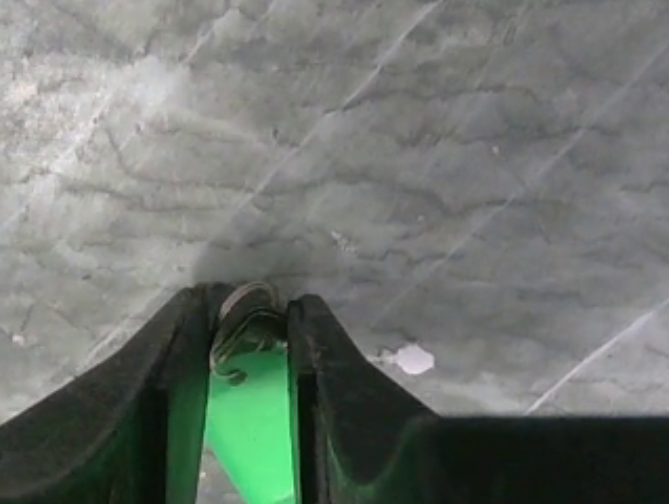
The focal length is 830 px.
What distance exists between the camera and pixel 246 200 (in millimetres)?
142

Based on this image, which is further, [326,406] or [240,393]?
[240,393]

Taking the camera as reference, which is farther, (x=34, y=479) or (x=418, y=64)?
(x=418, y=64)

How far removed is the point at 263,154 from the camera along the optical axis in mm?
138

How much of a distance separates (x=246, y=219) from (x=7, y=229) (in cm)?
4.2

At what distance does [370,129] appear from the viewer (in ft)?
0.450

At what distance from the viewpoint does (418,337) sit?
0.525 feet

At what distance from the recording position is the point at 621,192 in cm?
14.7

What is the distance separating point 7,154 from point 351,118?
0.189 feet

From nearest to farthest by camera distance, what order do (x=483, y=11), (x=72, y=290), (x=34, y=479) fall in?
(x=34, y=479) → (x=483, y=11) → (x=72, y=290)

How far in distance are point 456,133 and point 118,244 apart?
0.202 feet

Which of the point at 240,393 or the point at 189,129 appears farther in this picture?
the point at 240,393

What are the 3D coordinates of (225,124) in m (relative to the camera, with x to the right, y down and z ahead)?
(-0.018, -0.021, 0.135)

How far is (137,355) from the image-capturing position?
0.111 meters

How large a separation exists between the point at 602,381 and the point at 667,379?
13 millimetres

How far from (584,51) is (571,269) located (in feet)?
0.136

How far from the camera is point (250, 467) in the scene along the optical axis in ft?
0.536

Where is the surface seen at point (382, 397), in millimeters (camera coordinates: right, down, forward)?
(5, 16, 95)

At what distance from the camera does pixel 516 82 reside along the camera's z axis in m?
0.135

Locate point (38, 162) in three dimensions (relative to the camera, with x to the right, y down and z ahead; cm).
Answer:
(-5.0, -1.5, 13.5)

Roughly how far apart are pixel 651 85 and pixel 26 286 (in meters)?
0.114

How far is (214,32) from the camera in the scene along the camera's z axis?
0.127 metres

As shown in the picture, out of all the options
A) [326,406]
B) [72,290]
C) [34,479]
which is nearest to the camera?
[34,479]
